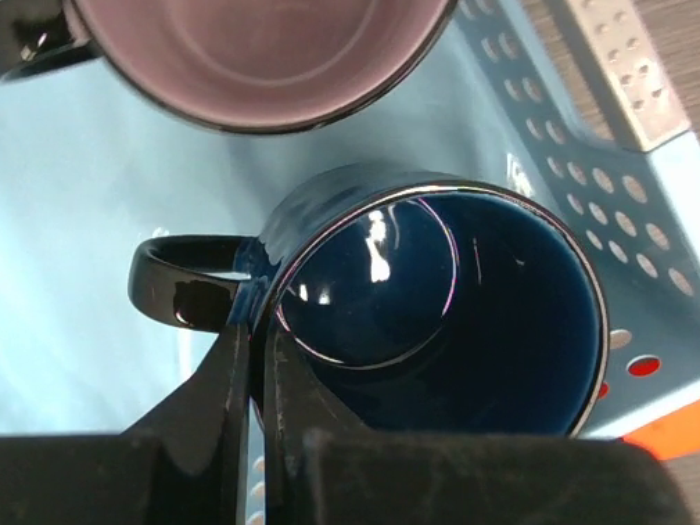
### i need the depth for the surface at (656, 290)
approx. 0.184 m

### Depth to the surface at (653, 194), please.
approx. 0.153 m

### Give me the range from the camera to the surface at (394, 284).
approx. 0.189 m

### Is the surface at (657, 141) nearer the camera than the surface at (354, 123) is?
yes

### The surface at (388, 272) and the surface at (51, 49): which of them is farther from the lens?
the surface at (388, 272)

